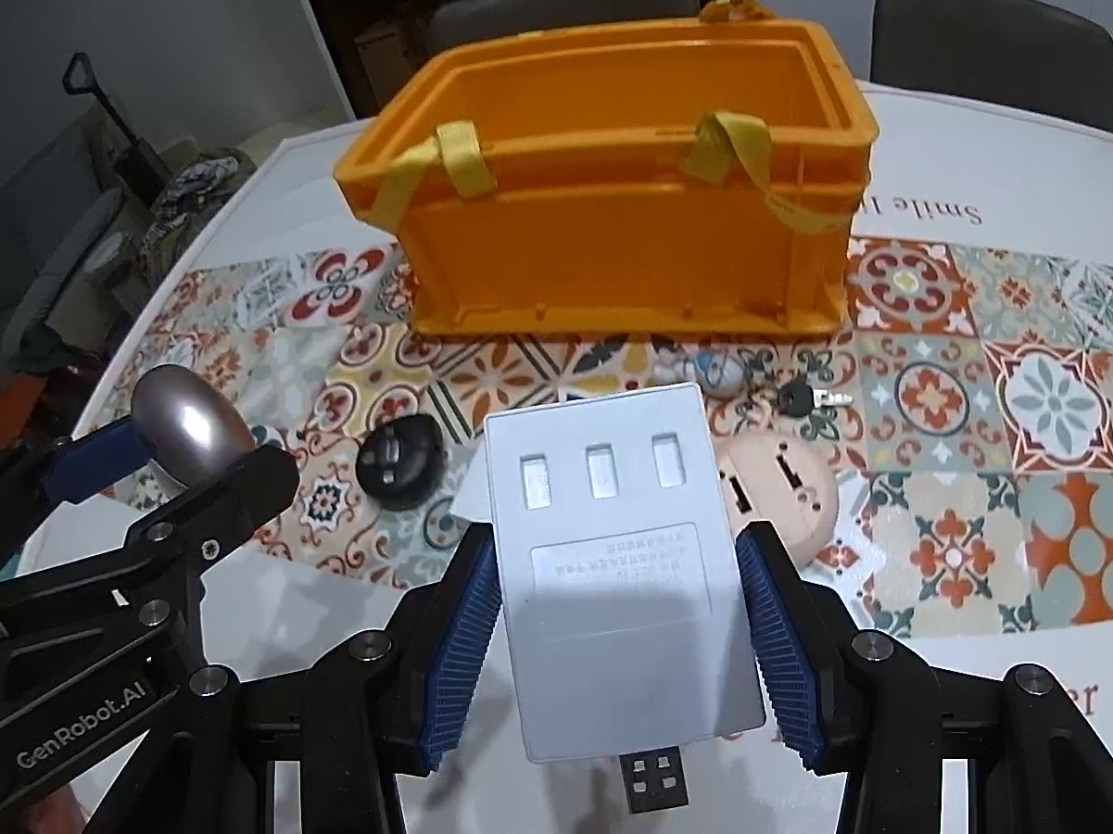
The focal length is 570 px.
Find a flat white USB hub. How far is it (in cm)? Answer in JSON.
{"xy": [616, 571], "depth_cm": 10.6}
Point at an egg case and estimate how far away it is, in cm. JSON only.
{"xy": [190, 427], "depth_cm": 11.8}
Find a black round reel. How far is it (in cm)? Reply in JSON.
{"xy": [403, 464], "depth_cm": 30.1}
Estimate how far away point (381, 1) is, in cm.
108.3
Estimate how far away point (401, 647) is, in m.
0.075
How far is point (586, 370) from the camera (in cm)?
35.5
